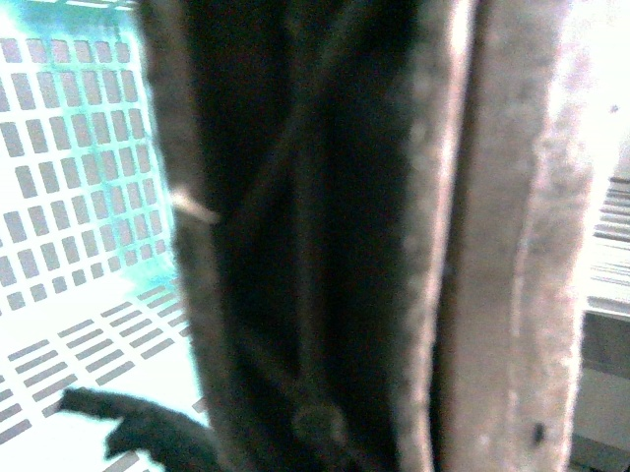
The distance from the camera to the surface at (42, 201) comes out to 0.247 metres.
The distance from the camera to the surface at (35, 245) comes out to 0.251 metres.
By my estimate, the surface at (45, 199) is 0.248 metres from the camera.
